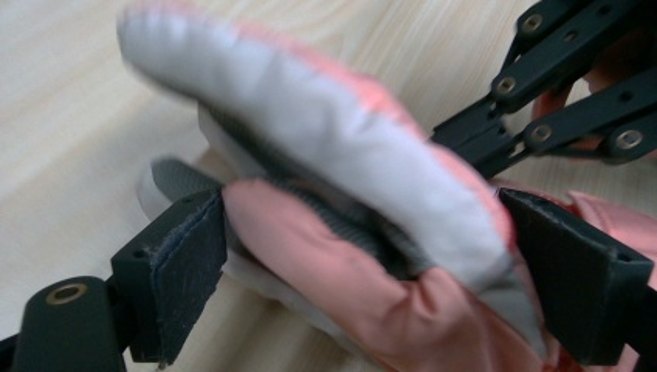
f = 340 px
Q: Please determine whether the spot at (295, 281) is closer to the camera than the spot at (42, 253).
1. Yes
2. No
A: 1
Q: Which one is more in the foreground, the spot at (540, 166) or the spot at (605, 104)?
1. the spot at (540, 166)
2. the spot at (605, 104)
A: 2
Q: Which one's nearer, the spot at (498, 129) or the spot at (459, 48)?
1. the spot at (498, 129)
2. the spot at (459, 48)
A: 1
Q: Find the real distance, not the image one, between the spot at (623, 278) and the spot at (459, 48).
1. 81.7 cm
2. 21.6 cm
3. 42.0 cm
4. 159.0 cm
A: 2
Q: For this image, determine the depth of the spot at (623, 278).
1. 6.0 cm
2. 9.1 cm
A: 1
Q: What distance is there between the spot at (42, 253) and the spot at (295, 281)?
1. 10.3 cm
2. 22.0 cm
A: 1
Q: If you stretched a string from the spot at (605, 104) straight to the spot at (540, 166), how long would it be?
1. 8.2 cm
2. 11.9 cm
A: 2
